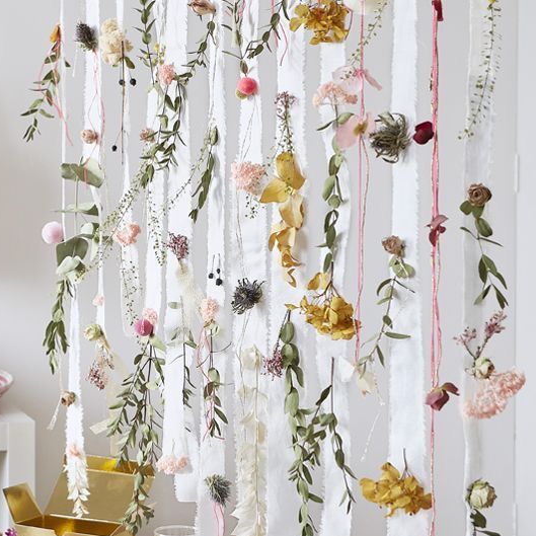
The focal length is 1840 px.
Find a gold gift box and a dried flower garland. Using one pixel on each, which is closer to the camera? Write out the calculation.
Gold gift box: at (87, 527), depth ~ 294.4 cm
Dried flower garland: at (140, 420), depth ~ 261.4 cm
Depths: 261.4 < 294.4
Closer to the camera: dried flower garland
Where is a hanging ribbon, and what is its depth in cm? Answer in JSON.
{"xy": [222, 315], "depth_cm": 236.5}
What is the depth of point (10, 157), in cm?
378.4
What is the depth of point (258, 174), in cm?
222.3
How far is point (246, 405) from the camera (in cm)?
237.2
